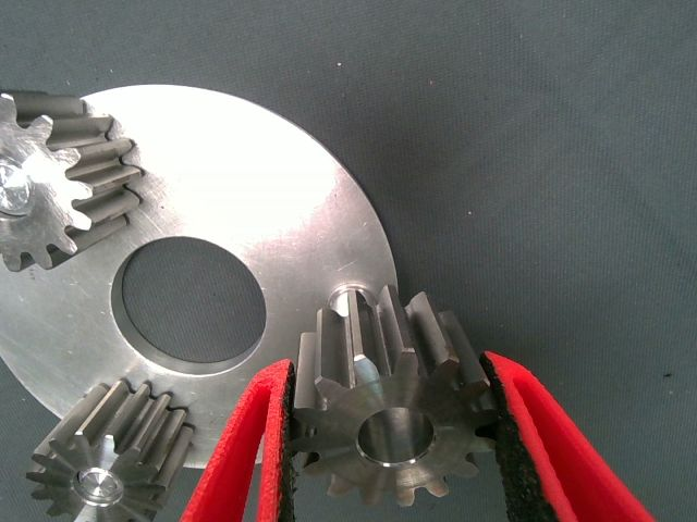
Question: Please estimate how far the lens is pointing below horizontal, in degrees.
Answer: Around 69°.

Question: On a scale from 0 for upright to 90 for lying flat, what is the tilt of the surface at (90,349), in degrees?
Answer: Around 89°.

